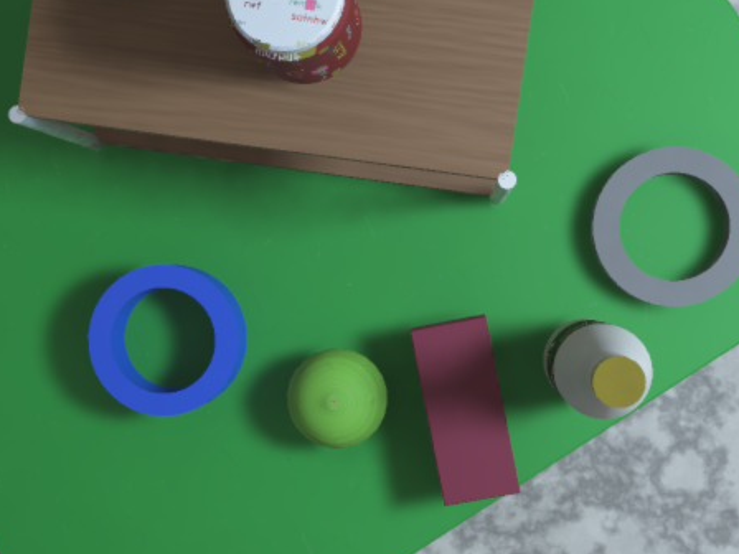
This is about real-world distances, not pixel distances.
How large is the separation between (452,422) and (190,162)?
27.4 cm

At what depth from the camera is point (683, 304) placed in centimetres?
110.4

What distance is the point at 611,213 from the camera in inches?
43.55

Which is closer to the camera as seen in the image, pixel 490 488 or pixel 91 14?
pixel 91 14

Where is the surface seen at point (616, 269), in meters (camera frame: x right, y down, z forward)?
(0.173, -0.005, 1.106)

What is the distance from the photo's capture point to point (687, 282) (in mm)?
1103

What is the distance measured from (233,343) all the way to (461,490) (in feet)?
0.622

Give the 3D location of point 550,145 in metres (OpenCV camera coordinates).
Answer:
(0.130, -0.094, 1.132)

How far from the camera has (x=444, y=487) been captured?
42.58 inches

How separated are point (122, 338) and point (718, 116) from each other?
45.9 centimetres

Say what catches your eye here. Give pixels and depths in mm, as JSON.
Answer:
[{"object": "block", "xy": [464, 409], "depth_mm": 1081}, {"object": "jar", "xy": [294, 7], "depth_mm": 799}, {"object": "bottle", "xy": [597, 368], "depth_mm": 901}]

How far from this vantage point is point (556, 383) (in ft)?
3.292

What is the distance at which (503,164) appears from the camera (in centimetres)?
92.0

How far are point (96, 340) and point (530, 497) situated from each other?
888mm

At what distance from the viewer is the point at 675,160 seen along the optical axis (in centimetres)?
110.4

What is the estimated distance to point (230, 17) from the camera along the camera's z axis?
0.819 metres
